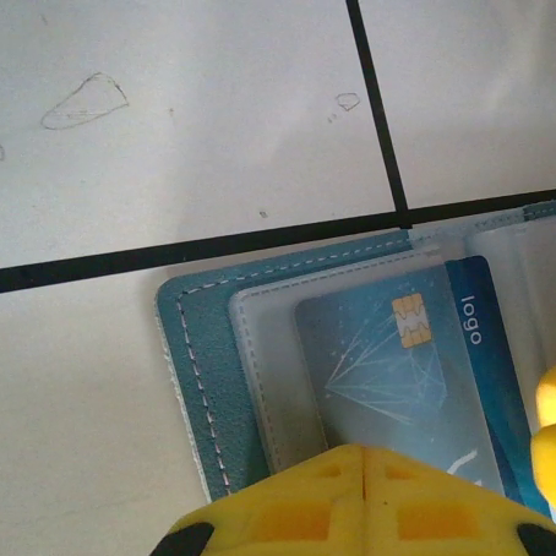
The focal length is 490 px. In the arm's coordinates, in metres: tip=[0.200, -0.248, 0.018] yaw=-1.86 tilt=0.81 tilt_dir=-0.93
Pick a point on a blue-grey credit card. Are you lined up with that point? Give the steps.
Blue-grey credit card: pixel (405, 352)
Going straight down, the gripper lands at: (330, 464)
Gap right in the image ≈ 0.013 m
Gap up in the image ≈ 0.024 m
Image right, in the arm's axes = (cos(yaw), sin(yaw)) = (cos(-1.86), sin(-1.86)) = (-0.285, -0.958)
Image up, in the arm's axes = (-sin(yaw), cos(yaw)) = (0.958, -0.285)
Move = gap right × image right + gap up × image up = 0.013 × (-0.285, -0.958) + 0.024 × (0.958, -0.285) = (0.019, -0.019) m
Target = tip + move = (0.200, -0.248) + (0.019, -0.019) = (0.219, -0.267) m
Distance to move = √(0.019² + (-0.019)²) = 0.027 m
Lined up (within 0.02 m)? 0.027 ≥ 0.02, so no
